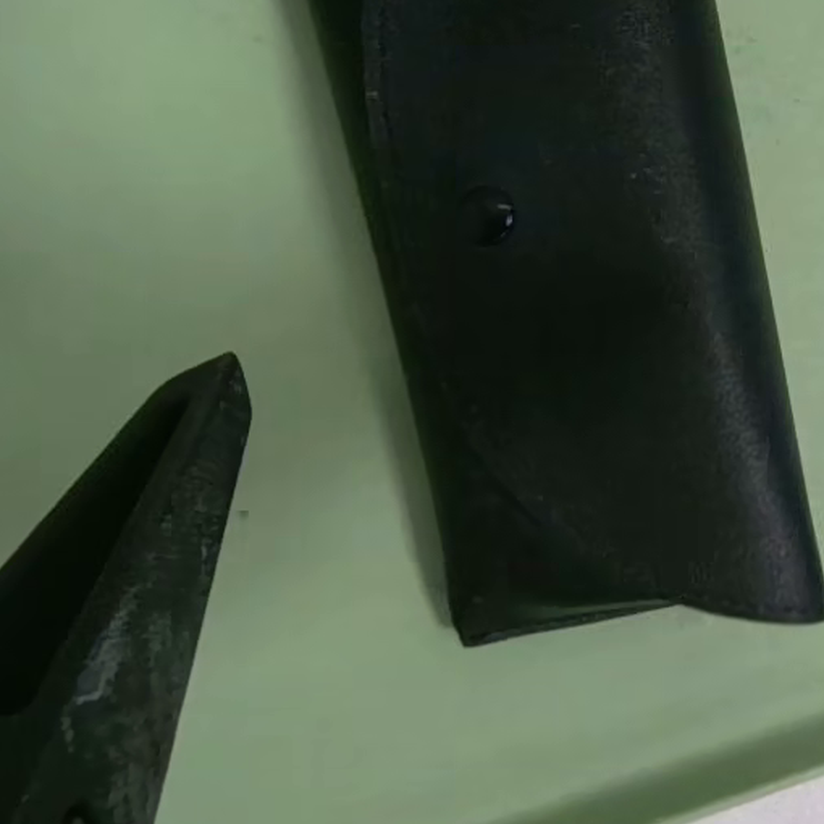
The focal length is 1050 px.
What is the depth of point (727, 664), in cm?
23.1
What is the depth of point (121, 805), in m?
0.08
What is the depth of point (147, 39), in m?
0.19
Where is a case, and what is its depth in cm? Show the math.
Location: (575, 244)
Opposite edges: (378, 267), (748, 182)
Size in the image = √((748 − 378)² + (267 − 182)²) = 380 px
Physical size ≈ 6.8 cm
Distance = focal length × physical size / size in the image = 1050 × 6.8 / 380 = 18.8 cm
